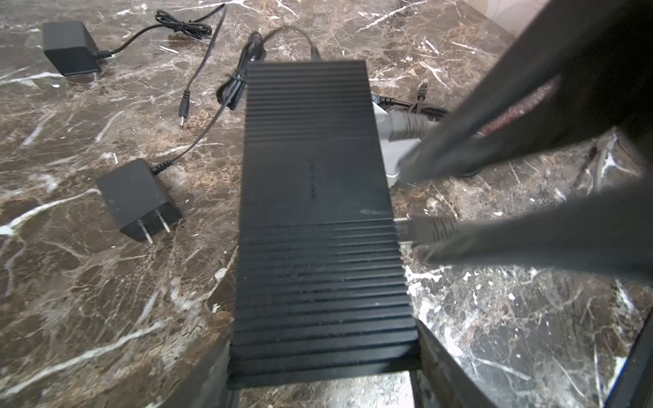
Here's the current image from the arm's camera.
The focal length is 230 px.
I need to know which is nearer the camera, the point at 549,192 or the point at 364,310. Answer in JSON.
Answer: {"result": "point at 364,310"}
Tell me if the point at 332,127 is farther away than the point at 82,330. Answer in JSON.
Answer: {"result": false}
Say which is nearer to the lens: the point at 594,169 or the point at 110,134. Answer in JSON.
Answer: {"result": "point at 110,134"}
